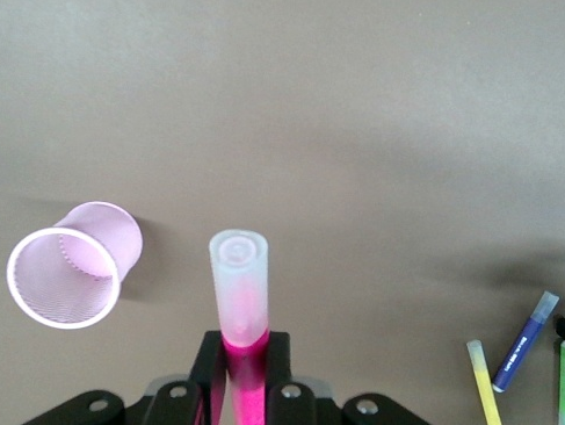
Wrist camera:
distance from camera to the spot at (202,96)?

roughly 42.4 cm

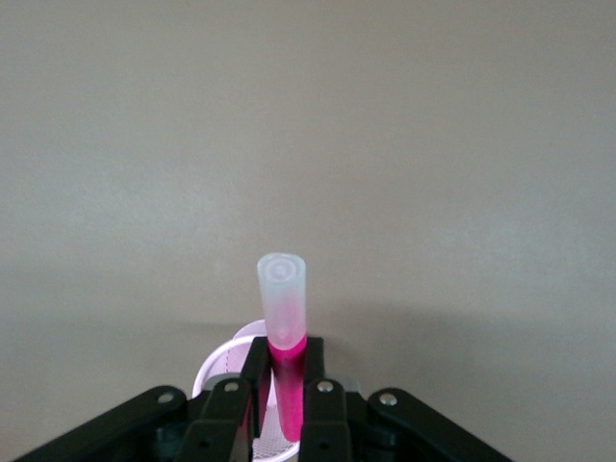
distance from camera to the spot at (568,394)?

roughly 36.4 cm

